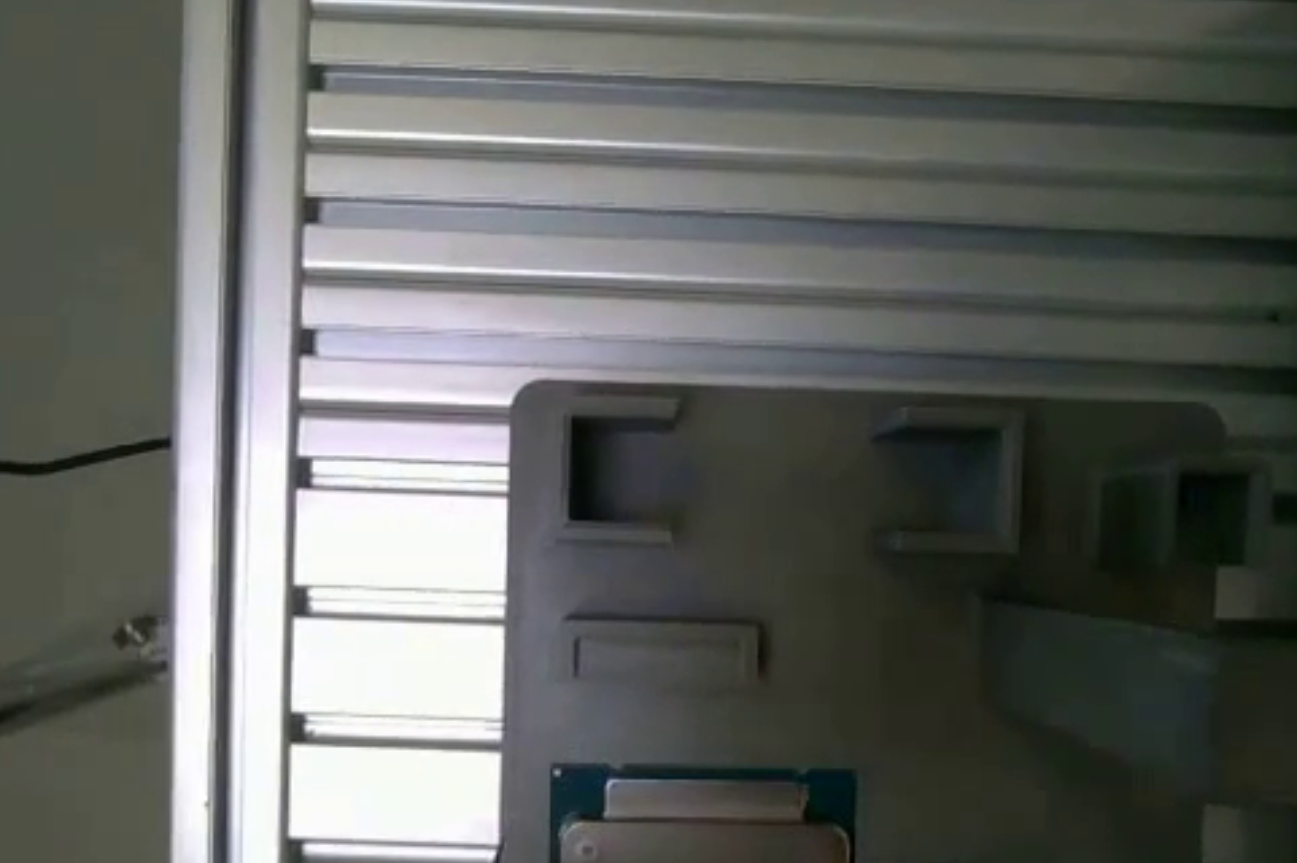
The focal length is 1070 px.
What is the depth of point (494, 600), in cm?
33.1
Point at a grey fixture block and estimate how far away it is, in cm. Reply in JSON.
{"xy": [1228, 721], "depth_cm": 18.7}
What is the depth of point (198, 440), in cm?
32.5
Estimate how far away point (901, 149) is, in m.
0.324
